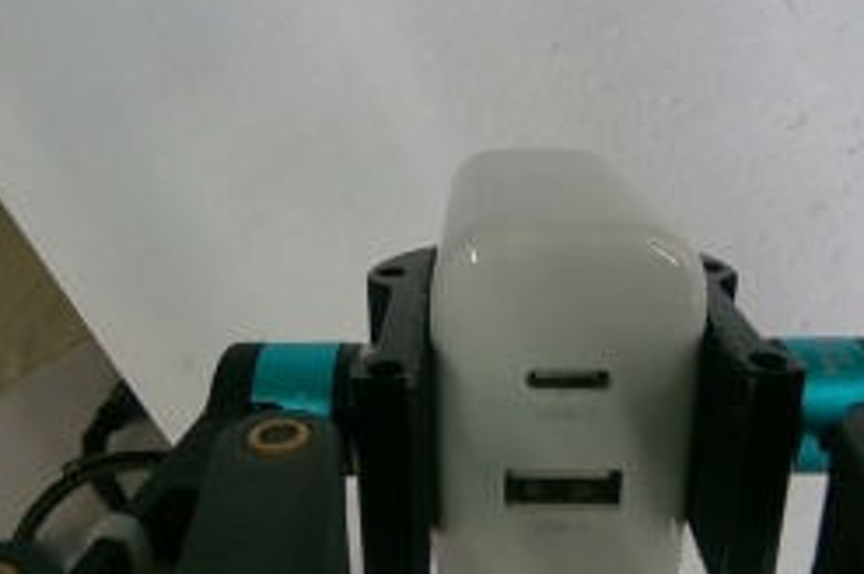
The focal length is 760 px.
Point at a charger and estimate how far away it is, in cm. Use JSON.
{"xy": [571, 285], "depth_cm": 8.1}
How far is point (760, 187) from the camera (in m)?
0.238
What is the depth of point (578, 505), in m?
0.089
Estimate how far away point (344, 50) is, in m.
0.228
